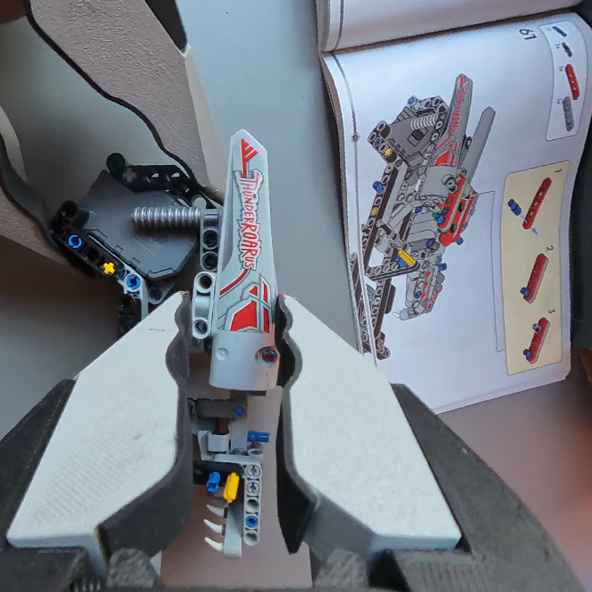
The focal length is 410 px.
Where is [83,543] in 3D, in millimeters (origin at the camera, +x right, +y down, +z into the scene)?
(-32, 37, 54)

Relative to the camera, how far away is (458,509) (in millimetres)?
69

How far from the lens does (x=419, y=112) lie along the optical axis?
209 millimetres

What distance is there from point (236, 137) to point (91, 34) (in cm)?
4.8

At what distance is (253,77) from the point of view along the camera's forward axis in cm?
19.8

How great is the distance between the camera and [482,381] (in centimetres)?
25.7

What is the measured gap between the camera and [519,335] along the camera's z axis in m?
0.26

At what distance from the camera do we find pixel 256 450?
0.16 metres

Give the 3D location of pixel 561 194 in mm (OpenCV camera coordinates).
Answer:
(137, -51, 250)

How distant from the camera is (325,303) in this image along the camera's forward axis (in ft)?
0.73

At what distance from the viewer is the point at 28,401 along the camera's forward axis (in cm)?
18.2

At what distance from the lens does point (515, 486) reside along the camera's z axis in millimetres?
276

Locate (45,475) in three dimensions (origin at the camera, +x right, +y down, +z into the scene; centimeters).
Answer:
(-4.4, 3.1, 6.3)
